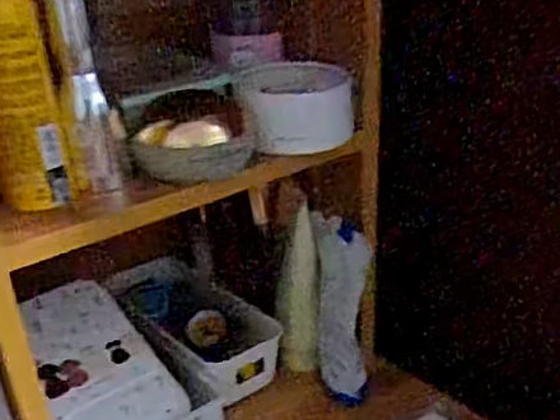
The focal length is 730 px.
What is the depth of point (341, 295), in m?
0.626
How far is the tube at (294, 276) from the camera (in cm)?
67.4
